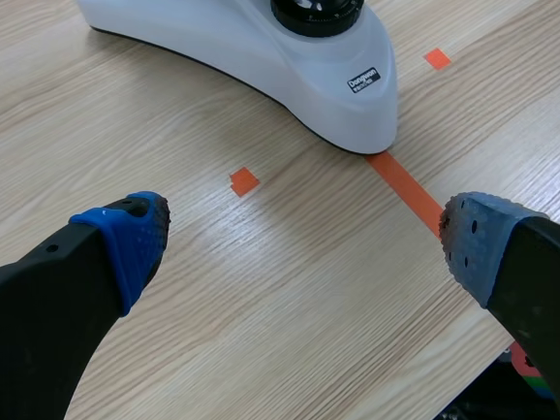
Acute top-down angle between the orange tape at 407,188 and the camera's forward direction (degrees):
41 degrees
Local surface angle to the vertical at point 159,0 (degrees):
55 degrees
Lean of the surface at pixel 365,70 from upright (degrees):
68 degrees
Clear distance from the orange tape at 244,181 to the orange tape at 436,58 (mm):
196 millimeters
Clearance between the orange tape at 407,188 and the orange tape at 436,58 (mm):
105 millimeters
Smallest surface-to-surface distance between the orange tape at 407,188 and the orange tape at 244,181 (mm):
89 millimeters
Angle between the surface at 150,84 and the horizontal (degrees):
0 degrees
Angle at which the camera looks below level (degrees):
68 degrees
